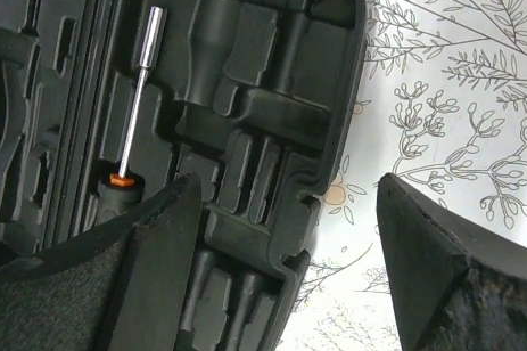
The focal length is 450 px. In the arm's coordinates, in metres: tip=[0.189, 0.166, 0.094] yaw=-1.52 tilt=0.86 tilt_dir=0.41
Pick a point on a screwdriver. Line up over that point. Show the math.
Screwdriver: pixel (120, 192)
Going straight down, the gripper lands at: (336, 161)
Error right in the image ≈ -0.126 m
Error up in the image ≈ -0.025 m
Image right, in the arm's axes = (cos(yaw), sin(yaw)) = (cos(-1.52), sin(-1.52)) = (0.051, -0.999)
Image up, in the arm's axes = (-sin(yaw), cos(yaw)) = (0.999, 0.051)
Move = error right × image right + error up × image up = -0.126 × (0.051, -0.999) + (-0.025) × (0.999, 0.051) = (-0.031, 0.125) m
New position = tip + move = (0.189, 0.166) + (-0.031, 0.125) = (0.158, 0.291) m
Length of the move = √((-0.031)² + 0.125²) = 0.129 m
Lined up before the move (within 0.02 m)? 0.129 ≥ 0.02, so no
